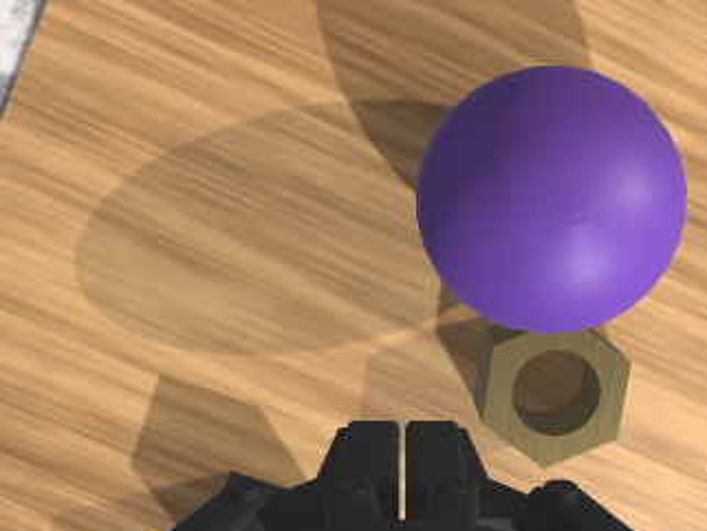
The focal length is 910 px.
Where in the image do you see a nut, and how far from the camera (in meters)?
(560, 424), 0.260 meters

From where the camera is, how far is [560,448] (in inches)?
9.94

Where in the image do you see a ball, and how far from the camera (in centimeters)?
(551, 199), 19.5 centimeters

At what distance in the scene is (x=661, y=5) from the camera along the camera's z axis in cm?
25.1

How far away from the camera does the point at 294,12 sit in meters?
0.25

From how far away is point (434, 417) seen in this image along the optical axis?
273 mm

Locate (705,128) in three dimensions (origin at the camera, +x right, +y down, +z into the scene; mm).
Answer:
(101, -39, 257)

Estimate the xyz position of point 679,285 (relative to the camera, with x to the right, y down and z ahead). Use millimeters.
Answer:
(96, 6, 265)

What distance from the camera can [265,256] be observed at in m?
0.27

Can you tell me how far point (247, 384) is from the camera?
0.27 meters

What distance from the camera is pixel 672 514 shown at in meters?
0.28

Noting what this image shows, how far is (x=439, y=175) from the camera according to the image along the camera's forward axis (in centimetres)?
21.2
